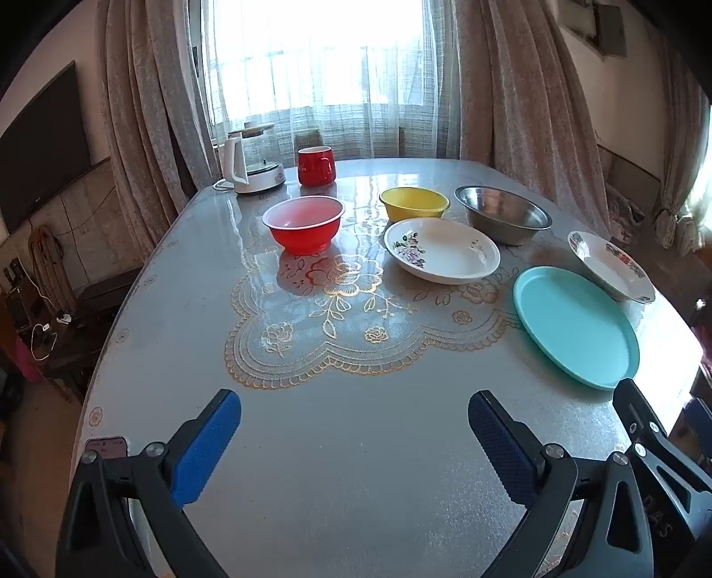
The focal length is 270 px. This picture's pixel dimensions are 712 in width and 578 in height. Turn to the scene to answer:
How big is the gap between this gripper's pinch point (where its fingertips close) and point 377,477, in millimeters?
89

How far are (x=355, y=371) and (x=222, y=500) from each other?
0.505 feet

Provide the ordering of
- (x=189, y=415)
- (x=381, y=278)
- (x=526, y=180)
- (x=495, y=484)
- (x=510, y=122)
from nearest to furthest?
(x=495, y=484) → (x=189, y=415) → (x=381, y=278) → (x=510, y=122) → (x=526, y=180)

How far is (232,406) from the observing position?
99mm

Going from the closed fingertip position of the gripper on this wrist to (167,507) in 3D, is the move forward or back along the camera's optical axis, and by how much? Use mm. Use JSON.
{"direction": "back", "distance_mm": 90}

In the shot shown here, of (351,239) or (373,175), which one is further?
(373,175)

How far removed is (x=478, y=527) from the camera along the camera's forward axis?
0.13 m

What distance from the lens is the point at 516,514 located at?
0.13 metres

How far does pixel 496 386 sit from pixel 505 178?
2.514 ft

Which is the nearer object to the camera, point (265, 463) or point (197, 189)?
point (265, 463)

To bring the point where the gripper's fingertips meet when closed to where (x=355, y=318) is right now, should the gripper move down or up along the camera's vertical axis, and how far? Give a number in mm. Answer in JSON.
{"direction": "up", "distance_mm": 26}

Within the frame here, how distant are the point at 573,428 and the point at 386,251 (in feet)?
1.02

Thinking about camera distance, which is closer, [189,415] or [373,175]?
[189,415]

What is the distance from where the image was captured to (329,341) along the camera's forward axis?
254 millimetres

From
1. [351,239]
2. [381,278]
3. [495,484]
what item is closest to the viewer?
[495,484]

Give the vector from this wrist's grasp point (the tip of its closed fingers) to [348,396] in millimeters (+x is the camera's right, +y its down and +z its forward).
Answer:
(-4, 35, 81)

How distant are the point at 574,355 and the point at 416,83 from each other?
1.18 metres

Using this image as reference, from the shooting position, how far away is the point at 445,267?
1.088 feet

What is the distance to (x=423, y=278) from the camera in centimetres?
29.9

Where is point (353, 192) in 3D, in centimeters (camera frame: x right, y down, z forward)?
(0.0, -25.0, 54.3)

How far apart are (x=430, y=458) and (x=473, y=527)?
2.51 inches

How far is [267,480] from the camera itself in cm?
16.1

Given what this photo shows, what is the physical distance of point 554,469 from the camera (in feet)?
0.17

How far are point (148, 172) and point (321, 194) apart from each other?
32.99 inches

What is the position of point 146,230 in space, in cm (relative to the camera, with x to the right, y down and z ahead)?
(-94.0, -36.1, 93.6)

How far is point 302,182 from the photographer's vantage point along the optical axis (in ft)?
1.91

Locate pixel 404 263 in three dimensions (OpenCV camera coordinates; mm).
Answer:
(56, -52, 299)
